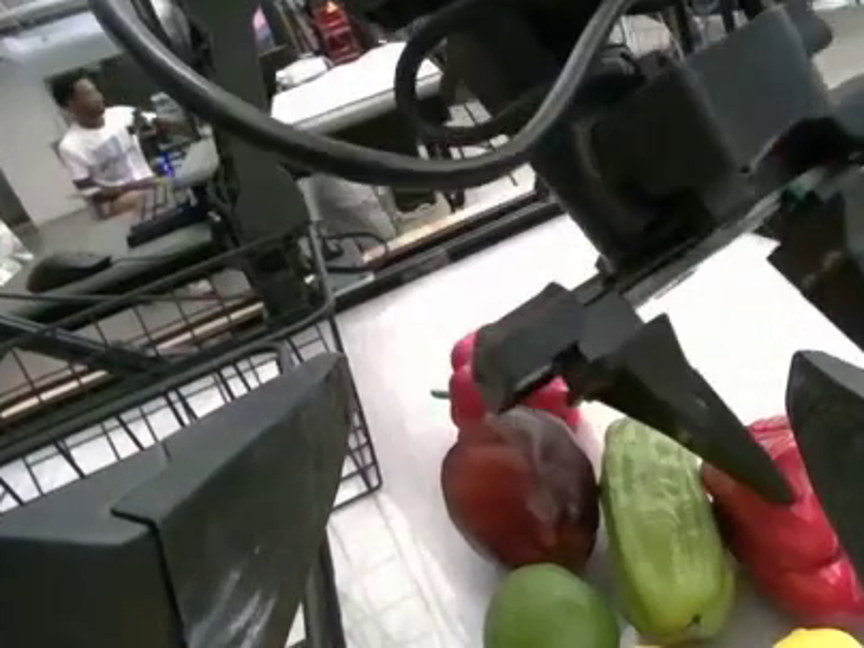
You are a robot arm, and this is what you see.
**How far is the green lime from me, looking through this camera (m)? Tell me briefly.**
0.25 m or so.

